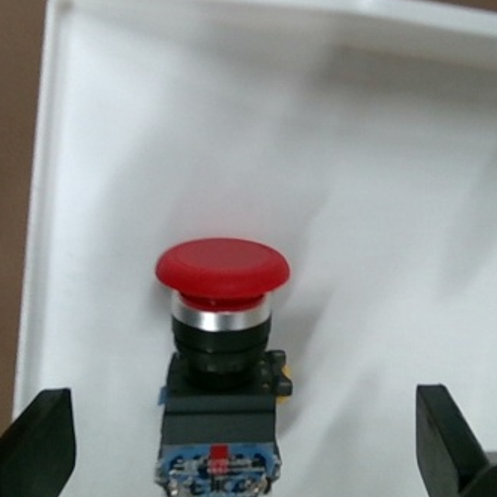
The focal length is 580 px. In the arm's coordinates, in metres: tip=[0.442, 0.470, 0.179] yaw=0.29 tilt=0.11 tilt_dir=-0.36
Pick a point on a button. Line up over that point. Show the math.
Button: pixel (224, 349)
Where the gripper would land: (244, 397)
Error right in the image: about -0.005 m
Error up in the image: about 0.014 m
Image right, in the arm's axes = (cos(yaw), sin(yaw)) = (cos(0.29), sin(0.29)) = (0.958, 0.286)
Image up, in the arm's axes = (-sin(yaw), cos(yaw)) = (-0.286, 0.958)
Move = error right * image right + error up * image up = -0.005 * (0.958, 0.286) + 0.014 * (-0.286, 0.958) = (-0.009, 0.012) m
Target = tip + move = (0.442, 0.470) + (-0.009, 0.012) = (0.433, 0.482) m
Length of the move = sqrt((-0.009)^2 + 0.012^2) = 0.015 m
Lined up before moving (within 0.02 m)? 0.015 < 0.02, so yes
